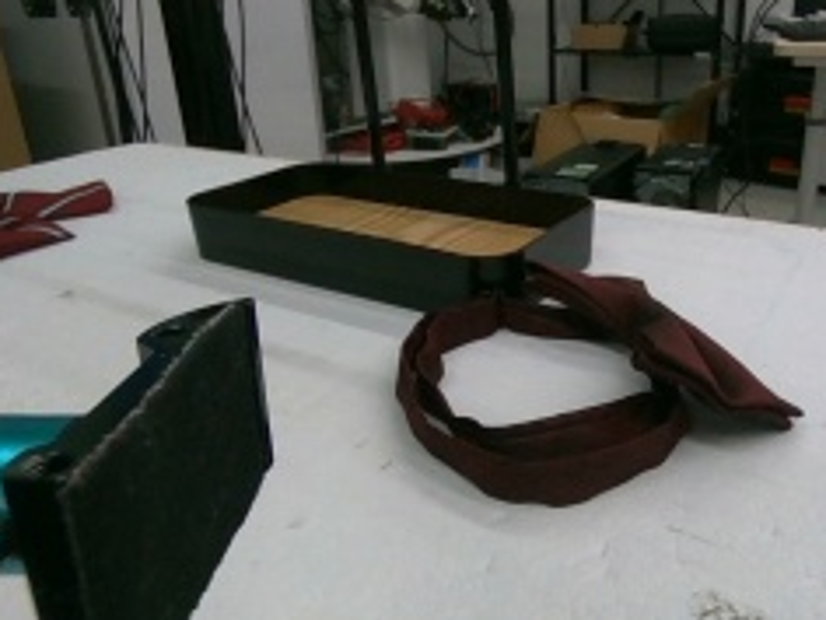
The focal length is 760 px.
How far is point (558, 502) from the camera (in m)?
0.207
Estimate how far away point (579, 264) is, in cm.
35.9
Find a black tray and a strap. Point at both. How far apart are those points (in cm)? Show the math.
Black tray: at (376, 267), depth ≈ 33.1 cm
Strap: at (551, 460), depth ≈ 20.4 cm
Gap across the image ≈ 8.9 cm
Depth gap = 33.1 − 20.4 = 12.7 cm
Straight-line distance = √(gap across the image² + depth gap²) = √(8.9² + 12.7²) = 15.5 cm
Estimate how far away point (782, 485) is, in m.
0.212
